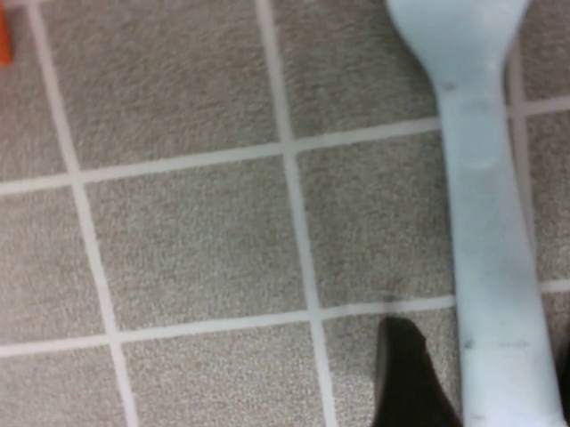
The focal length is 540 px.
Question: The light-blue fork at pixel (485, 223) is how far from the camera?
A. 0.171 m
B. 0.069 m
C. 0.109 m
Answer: C.

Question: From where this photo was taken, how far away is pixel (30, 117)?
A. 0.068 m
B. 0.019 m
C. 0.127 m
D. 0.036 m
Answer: C.

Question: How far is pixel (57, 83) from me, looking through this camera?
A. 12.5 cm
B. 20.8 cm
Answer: A.

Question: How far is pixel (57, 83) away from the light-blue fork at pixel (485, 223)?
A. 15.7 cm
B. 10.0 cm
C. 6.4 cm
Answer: B.

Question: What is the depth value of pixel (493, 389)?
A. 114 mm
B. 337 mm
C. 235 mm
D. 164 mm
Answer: A.

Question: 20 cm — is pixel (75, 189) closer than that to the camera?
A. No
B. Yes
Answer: B.

